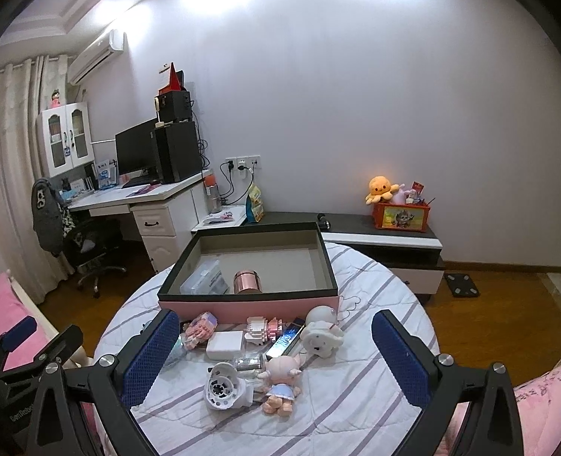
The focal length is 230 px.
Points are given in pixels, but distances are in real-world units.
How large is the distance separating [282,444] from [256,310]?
19.5cm

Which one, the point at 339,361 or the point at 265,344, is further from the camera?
the point at 265,344

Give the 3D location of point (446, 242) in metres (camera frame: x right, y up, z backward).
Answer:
(1.223, -0.076, -1.372)

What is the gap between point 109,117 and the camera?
5.047ft

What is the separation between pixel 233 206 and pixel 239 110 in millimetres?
667

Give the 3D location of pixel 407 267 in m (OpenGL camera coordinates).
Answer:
(0.697, -0.205, -1.113)

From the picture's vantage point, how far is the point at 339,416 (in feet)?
0.606

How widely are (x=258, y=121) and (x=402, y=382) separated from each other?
59.24 inches

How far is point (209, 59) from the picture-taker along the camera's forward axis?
1214 millimetres

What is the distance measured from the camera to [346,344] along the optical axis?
0.915 ft

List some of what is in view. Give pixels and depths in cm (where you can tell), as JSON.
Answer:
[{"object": "pink block toy", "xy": [200, 329], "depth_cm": 28.0}, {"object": "white charger", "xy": [224, 344], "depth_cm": 27.6}, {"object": "orange toy box", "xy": [402, 215], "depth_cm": 118.7}, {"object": "clear plastic case", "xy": [204, 282]}, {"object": "round quilted table", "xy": [335, 420], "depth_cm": 18.0}, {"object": "copper tin", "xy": [247, 282], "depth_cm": 35.8}]

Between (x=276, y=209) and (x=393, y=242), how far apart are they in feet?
2.662

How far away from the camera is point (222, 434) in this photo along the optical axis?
6.61 inches

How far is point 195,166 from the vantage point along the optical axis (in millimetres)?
1427

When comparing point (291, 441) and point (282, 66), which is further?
point (282, 66)

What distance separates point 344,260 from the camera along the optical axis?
18.21 inches

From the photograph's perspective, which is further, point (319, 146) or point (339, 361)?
point (319, 146)

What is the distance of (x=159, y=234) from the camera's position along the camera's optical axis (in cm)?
122.1
